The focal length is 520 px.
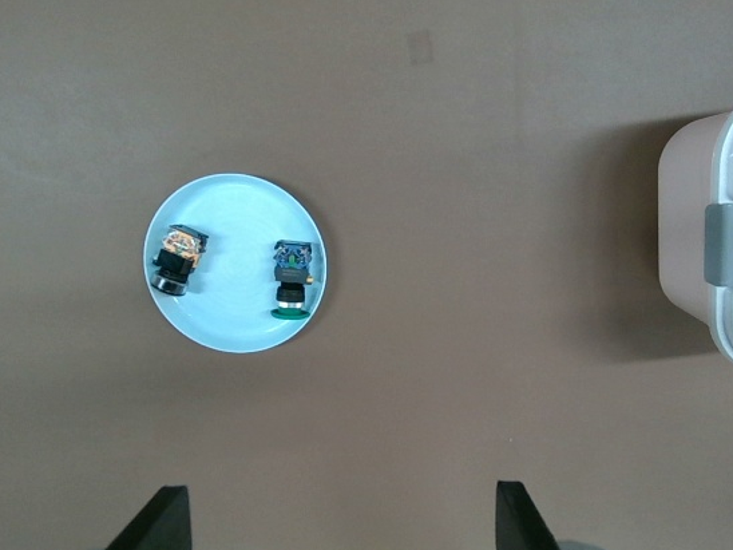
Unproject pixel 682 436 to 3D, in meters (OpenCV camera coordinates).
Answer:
(0.368, 0.188, 0.582)

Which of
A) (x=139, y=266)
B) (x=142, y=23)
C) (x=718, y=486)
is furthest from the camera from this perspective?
(x=718, y=486)

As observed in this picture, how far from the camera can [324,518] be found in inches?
23.77

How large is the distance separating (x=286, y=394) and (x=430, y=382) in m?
0.160

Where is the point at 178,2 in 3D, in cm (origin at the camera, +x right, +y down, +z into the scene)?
(-17.7, -25.7, 50.1)

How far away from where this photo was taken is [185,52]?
0.509 meters

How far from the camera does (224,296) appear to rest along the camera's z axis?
554 mm

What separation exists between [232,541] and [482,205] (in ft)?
1.599

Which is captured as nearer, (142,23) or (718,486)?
(142,23)

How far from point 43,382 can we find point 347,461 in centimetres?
34.9

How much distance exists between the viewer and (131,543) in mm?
117

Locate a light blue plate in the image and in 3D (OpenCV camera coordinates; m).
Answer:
(237, 329), at (-0.139, 0.059, 0.559)

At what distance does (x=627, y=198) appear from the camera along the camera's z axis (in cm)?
53.3

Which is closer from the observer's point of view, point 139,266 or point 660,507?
point 139,266

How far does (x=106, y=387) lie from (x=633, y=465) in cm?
61.1

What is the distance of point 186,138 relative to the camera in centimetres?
52.4

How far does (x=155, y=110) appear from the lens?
1.704 feet

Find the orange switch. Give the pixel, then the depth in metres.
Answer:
[177,254], 0.517 metres

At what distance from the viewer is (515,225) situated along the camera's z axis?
1.766 ft
